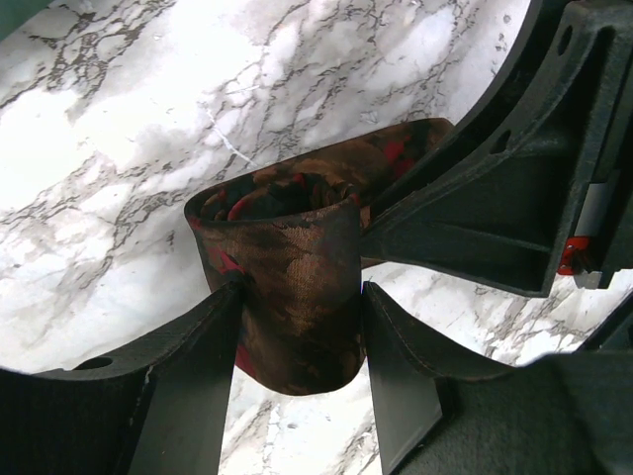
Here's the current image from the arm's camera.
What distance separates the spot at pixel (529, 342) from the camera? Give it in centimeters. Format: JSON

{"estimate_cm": 31.6}

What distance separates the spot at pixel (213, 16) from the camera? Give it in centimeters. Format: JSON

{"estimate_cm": 18.8}

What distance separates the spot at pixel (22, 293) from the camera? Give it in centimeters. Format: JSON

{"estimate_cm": 17.9}

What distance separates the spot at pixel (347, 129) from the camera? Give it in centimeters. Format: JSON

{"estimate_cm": 22.5}

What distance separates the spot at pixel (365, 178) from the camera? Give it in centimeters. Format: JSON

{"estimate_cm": 21.6}

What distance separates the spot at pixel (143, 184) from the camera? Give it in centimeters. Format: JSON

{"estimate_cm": 19.0}

